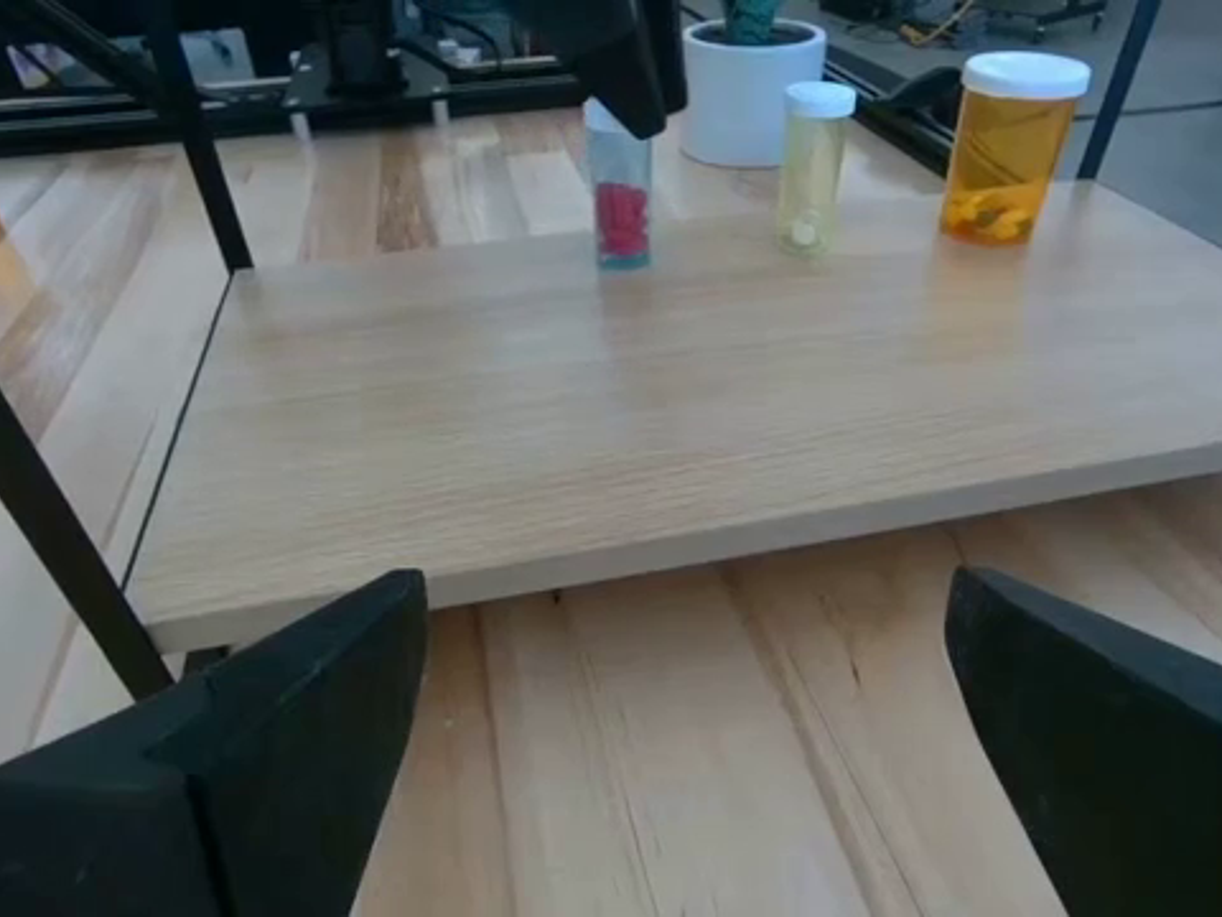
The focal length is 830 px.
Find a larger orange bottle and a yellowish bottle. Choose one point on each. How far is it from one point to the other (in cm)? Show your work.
Larger orange bottle: at (1011, 149), depth ≈ 34.4 cm
Yellowish bottle: at (815, 164), depth ≈ 34.4 cm
Gap in the image plane ≈ 8.3 cm
Depth gap = 34.4 - 34.4 = 0.0 cm
Straight-line distance = √(gap in the image plane² + depth gap²) = √(8.3² + 0.0²) = 8.3 cm
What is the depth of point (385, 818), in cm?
21.2
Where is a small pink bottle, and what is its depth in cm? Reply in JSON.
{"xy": [625, 215], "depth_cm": 33.8}
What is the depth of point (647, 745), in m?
0.228
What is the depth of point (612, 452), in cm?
26.1
